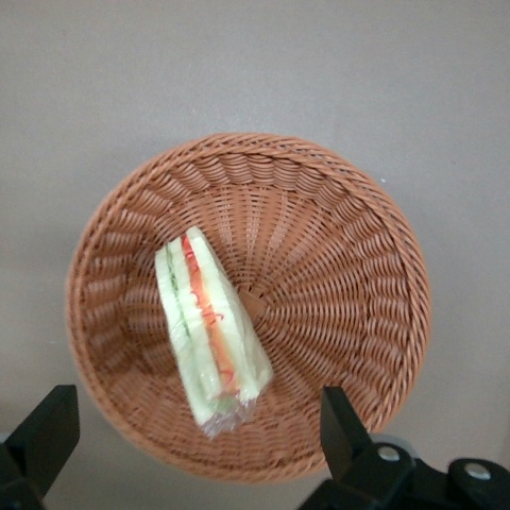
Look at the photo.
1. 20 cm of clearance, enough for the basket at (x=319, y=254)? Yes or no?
No
